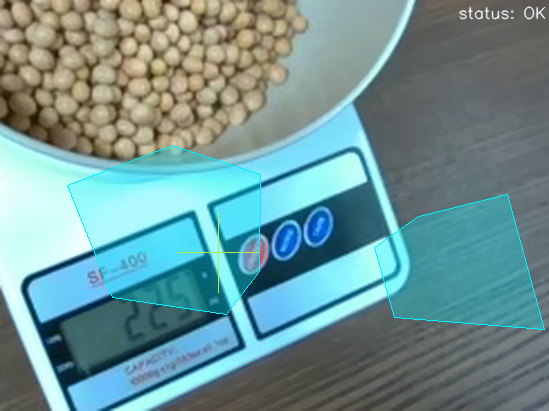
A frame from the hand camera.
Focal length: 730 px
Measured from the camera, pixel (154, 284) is twenty-six centimetres away.
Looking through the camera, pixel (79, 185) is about twenty-six centimetres away.
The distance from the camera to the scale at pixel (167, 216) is twenty-seven centimetres.
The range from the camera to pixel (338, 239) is twenty-nine centimetres.
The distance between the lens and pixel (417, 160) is thirty-three centimetres.
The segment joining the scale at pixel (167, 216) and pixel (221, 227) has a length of two centimetres.
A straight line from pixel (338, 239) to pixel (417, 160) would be six centimetres long.
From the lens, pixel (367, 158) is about thirty centimetres away.
